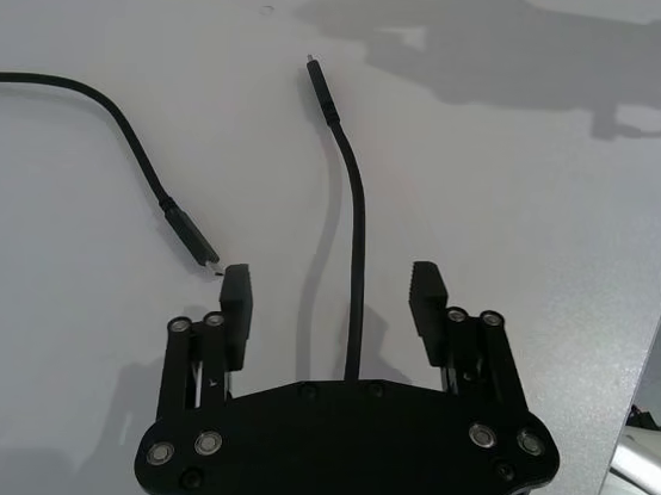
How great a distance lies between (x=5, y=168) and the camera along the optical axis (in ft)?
0.682

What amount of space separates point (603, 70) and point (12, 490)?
1.108 ft

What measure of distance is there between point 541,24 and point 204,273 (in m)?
0.246

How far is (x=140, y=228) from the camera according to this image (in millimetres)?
202

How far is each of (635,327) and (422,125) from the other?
135 millimetres

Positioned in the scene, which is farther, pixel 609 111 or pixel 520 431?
pixel 609 111

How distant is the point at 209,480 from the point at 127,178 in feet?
0.522

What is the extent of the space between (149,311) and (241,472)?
0.358 feet

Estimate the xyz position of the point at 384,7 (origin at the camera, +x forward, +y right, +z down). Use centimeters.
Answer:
(28.5, 3.3, -14.7)

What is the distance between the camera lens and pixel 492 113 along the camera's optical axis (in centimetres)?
25.0

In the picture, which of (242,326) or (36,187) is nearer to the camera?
(242,326)

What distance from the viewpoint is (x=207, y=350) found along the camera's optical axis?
138mm

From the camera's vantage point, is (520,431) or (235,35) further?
(235,35)

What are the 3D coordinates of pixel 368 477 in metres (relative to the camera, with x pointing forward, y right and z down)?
(0.095, 0.007, 0.046)

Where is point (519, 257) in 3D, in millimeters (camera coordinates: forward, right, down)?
(217, 86, 4)

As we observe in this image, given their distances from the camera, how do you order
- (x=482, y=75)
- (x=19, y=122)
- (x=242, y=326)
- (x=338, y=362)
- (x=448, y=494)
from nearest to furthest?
(x=448, y=494), (x=242, y=326), (x=338, y=362), (x=19, y=122), (x=482, y=75)

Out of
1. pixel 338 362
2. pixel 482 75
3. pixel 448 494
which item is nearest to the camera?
pixel 448 494

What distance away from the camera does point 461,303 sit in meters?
0.205

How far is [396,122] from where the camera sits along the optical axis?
0.802 feet

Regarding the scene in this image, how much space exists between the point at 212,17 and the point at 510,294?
0.728ft

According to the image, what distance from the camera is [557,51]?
0.892 ft

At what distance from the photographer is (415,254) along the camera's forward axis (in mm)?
213

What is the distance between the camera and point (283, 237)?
20.9 cm
